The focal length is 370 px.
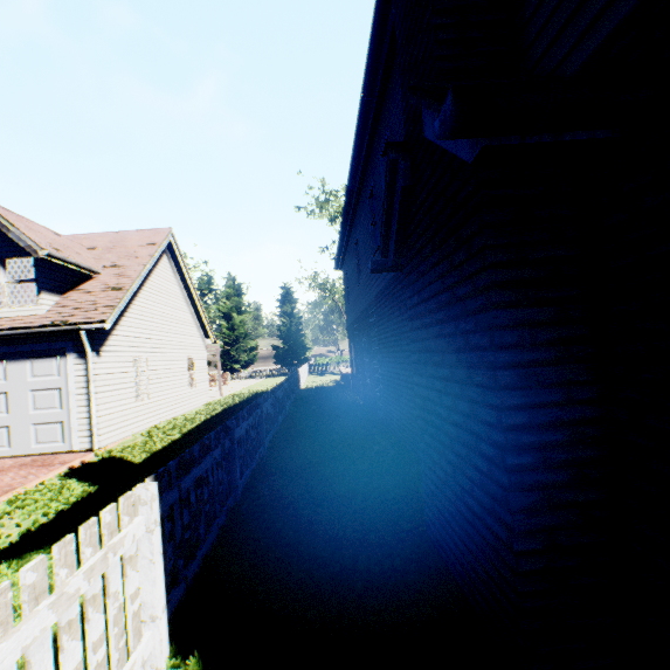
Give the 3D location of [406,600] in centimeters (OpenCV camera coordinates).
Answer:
(57, 213, 294)

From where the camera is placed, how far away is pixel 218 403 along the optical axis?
61.0 feet

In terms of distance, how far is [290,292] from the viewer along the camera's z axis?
160 feet

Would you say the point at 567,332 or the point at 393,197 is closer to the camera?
the point at 567,332

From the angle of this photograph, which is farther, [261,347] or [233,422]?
[261,347]

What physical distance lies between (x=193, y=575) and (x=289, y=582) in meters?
1.02

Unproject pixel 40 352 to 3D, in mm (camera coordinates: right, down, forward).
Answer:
(-8183, 496, 10240)

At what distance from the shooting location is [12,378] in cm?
1016

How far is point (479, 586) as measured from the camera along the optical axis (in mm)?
2627

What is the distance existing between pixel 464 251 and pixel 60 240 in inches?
556

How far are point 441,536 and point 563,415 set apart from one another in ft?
6.52

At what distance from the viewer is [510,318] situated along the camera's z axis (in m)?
2.17

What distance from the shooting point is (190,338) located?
18.0m

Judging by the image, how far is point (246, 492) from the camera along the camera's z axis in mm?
5610

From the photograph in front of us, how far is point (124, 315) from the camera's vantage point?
12.0 m

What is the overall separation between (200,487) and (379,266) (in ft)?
10.5

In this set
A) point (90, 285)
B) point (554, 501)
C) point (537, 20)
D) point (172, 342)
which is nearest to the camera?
point (554, 501)

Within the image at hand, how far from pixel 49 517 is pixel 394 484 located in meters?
5.25

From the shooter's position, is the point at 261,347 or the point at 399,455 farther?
the point at 261,347

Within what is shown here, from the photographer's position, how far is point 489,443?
7.61ft

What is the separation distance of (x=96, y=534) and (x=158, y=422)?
12.9 metres

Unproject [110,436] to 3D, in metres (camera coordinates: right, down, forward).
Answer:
(-6.47, 2.94, 10.58)

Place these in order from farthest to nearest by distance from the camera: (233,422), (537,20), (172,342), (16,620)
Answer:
1. (172,342)
2. (233,422)
3. (16,620)
4. (537,20)
